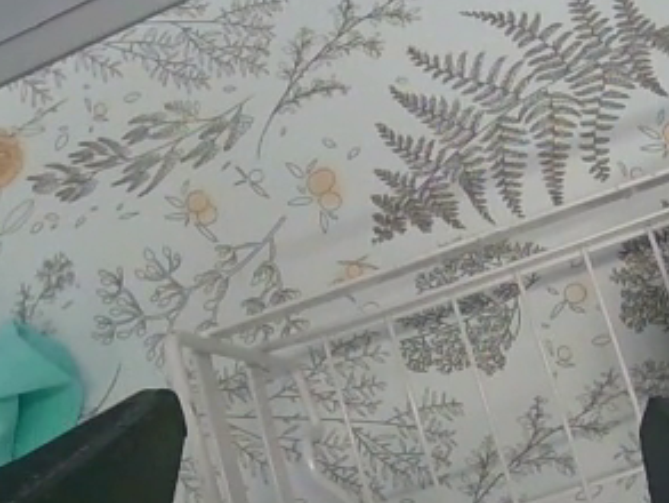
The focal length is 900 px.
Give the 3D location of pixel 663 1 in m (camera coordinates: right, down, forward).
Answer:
(0.144, -0.109, 0.385)

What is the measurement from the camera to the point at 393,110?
0.40 meters

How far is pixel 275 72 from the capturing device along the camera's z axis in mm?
420

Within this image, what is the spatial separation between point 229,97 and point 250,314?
0.332 ft

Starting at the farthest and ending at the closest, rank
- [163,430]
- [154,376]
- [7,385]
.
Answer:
[154,376], [7,385], [163,430]

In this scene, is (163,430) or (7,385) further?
(7,385)

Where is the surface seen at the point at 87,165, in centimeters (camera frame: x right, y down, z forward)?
(-11.4, -3.9, 43.2)

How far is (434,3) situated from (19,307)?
23.6 centimetres

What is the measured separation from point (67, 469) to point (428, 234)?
0.965ft

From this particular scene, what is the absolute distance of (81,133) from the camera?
436mm

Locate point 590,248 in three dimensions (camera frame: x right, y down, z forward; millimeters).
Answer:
(109, -1, 374)

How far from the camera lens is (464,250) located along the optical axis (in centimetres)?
38.3

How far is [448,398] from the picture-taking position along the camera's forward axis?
0.38m

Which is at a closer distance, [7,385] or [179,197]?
[7,385]

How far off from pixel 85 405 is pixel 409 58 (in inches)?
8.41

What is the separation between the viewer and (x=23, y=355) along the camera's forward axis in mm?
380

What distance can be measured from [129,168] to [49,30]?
88 millimetres

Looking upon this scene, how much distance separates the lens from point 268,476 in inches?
15.23

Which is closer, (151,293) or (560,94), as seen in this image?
(560,94)

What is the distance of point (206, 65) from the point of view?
16.86 inches

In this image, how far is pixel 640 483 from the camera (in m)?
0.35

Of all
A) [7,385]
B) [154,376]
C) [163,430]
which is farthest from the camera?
[154,376]
